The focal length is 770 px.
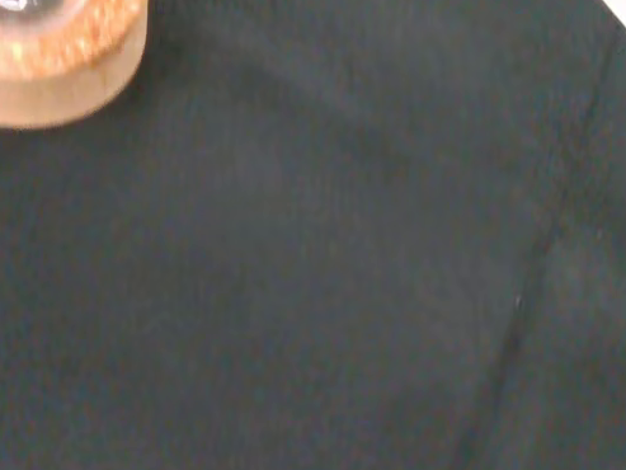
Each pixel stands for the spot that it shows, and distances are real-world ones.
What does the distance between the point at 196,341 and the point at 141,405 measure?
0.081 ft

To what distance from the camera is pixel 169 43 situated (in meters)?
0.266

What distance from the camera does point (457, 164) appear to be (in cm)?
27.8

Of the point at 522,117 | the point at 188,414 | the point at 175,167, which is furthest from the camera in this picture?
the point at 522,117

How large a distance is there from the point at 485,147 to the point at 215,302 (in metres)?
0.115

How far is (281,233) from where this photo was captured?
0.827 feet

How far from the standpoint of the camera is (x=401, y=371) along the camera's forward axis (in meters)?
0.246

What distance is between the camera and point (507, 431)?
0.248m

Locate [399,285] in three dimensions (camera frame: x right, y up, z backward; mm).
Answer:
(28, -17, -256)

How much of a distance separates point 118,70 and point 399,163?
99 mm

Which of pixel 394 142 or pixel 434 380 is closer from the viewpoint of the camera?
pixel 434 380

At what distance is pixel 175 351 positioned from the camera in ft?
0.757

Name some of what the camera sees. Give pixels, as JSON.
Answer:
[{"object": "cork ring", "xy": [24, 53]}]

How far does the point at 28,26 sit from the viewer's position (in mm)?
222

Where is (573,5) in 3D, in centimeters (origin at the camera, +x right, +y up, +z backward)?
(10.4, 9.2, -31.7)

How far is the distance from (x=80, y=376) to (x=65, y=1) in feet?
0.359

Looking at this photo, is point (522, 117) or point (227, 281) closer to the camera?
point (227, 281)

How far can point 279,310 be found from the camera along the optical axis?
243 mm
